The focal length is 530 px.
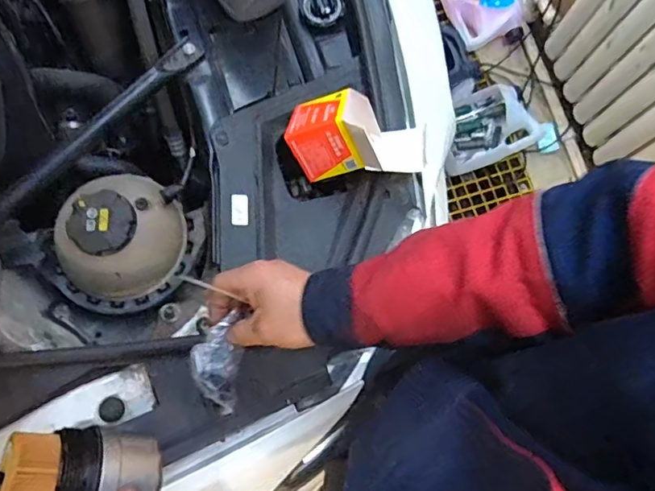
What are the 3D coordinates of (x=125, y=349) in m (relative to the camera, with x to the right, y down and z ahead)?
(-0.236, 0.122, 0.607)

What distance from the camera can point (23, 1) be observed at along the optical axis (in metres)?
0.857

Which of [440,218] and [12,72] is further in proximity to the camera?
[440,218]

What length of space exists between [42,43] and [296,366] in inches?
27.81

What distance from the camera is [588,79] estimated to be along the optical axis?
1.412 m

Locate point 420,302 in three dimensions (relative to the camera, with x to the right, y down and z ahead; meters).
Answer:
(0.072, 0.044, 0.413)

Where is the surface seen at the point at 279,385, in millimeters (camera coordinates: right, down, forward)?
(-59, 175, 655)

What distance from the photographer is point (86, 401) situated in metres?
0.619

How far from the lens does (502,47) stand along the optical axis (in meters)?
1.671

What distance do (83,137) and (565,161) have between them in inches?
54.45

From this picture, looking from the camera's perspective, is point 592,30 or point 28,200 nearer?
point 28,200

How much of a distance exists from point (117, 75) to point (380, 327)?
777 millimetres

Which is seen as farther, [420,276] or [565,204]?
[420,276]

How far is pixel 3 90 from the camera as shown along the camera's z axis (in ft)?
2.349

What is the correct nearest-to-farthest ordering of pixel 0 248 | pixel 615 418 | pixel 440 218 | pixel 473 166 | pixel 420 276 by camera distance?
pixel 615 418 → pixel 420 276 → pixel 0 248 → pixel 440 218 → pixel 473 166

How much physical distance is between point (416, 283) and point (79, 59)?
80.0 centimetres

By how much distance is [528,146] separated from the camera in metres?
1.601

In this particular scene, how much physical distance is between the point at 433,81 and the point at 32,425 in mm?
745

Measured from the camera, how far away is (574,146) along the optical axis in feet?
5.217

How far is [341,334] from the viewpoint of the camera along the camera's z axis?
0.449 meters

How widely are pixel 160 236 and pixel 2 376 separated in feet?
0.802

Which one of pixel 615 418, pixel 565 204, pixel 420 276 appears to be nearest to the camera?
pixel 615 418

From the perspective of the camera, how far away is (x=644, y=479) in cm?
21.1
